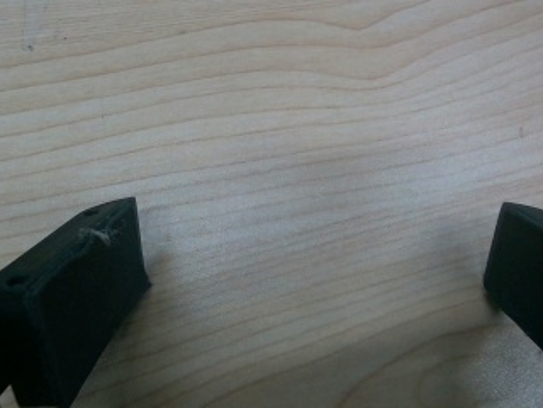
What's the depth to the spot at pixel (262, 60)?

The z-distance from the camera to the spot at pixel (262, 60) is 0.131 m.

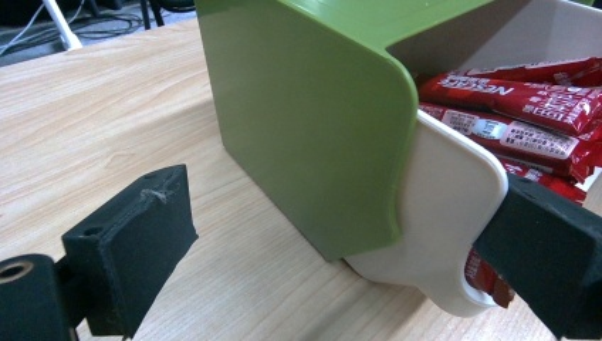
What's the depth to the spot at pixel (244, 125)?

The z-distance from the camera to the spot at pixel (244, 125) is 0.182 m.

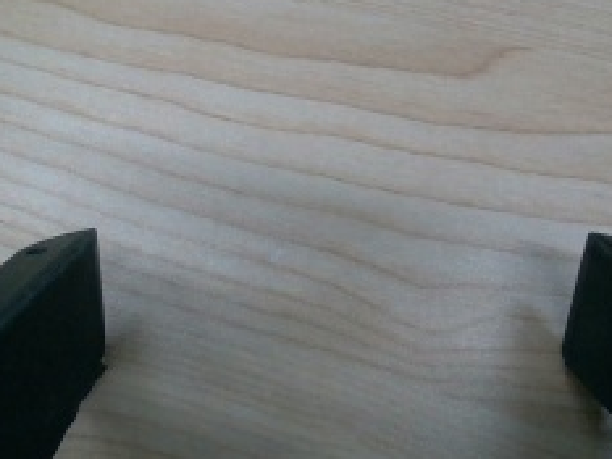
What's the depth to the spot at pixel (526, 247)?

The z-distance from the camera to the spot at pixel (526, 247) is 0.112 m.

